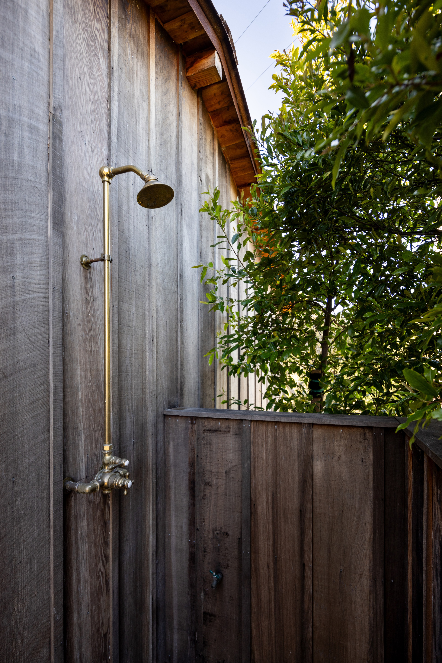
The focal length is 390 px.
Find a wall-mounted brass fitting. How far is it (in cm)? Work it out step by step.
Position in the image: (104, 476)
Edges: (65, 492), (128, 463)
Size in pixels = √((128 - 65)² + (492 - 463)²) = 69 px
Actual size ≈ 23.9 cm
Depth = focal length · actual size / size in pixels = 390 · 23.9 / 69 = 135.1 cm
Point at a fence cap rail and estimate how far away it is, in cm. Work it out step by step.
Position in the image: (283, 416)
Edges: (164, 410), (399, 422)
Size in pixels = √((399 - 164)² + (422 - 410)²) = 235 px
Actual size ≈ 97.3 cm
Depth = focal length · actual size / size in pixels = 390 · 97.3 / 235 = 161.5 cm
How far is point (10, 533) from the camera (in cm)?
109.1
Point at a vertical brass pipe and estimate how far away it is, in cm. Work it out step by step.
Position in the image: (106, 315)
Edges: (105, 180), (109, 450)
Size in pixels = √((109 - 105)² + (450 - 180)²) = 270 px
Actual size ≈ 96.1 cm
Depth = focal length · actual size / size in pixels = 390 · 96.1 / 270 = 138.8 cm
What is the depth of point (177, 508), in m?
1.811
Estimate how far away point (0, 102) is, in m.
1.082
